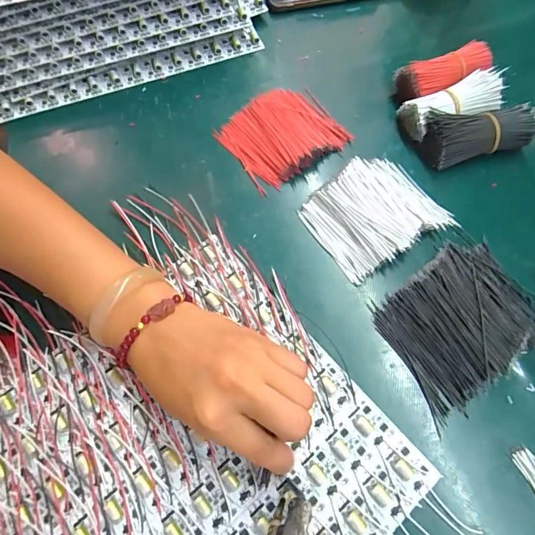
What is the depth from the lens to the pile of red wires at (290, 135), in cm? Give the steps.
Opposite edges: (245, 171), (322, 108)
Actual span across the view ≈ 9.5 cm
Span in pixels = √((322 − 245)² + (171 − 108)²) = 99 px
Focal length ≈ 390 px
Depth = focal length × actual span ÷ span in pixels = 390 × 9.5 ÷ 99 = 37.4 cm
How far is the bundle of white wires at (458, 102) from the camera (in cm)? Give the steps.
Opposite edges: (396, 114), (507, 67)
Actual span across the view ≈ 11.3 cm
Span in pixels = √((507 − 396)² + (114 − 67)²) = 121 px
Depth = focal length × actual span ÷ span in pixels = 390 × 11.3 ÷ 121 = 36.4 cm
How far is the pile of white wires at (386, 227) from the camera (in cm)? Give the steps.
Opposite edges: (329, 255), (416, 183)
Actual span across the view ≈ 9.6 cm
Span in pixels = √((416 − 329)² + (255 − 183)²) = 113 px
Depth = focal length × actual span ÷ span in pixels = 390 × 9.6 ÷ 113 = 33.1 cm
